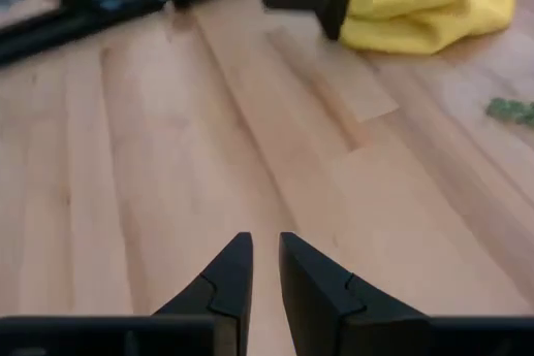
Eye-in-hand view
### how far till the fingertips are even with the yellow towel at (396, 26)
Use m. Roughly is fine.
0.30 m.

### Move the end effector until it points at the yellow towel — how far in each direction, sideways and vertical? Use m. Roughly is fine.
0.15 m to the right and 0.09 m up.

